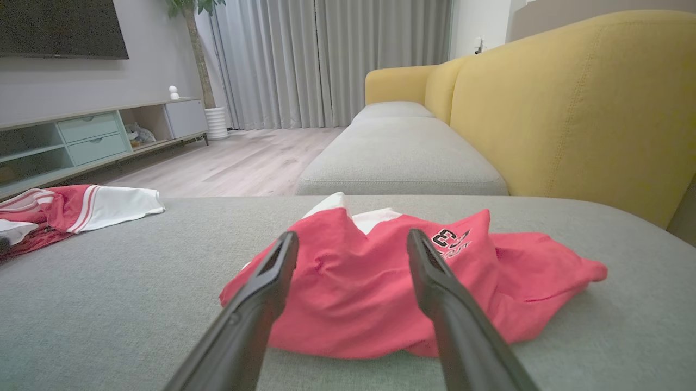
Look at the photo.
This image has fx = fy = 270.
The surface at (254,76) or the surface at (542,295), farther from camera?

The surface at (254,76).

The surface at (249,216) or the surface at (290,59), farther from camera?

The surface at (290,59).

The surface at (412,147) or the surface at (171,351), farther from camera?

The surface at (412,147).

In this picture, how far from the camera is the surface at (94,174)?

About 213.9 cm.

